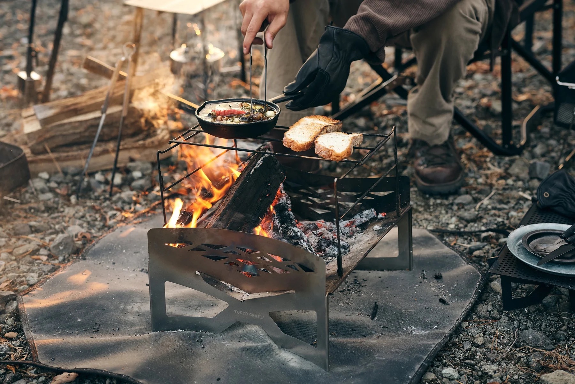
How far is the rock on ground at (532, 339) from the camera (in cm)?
214.8
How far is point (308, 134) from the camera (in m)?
2.195
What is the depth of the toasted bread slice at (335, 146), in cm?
203.1
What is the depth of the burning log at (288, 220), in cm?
229.1
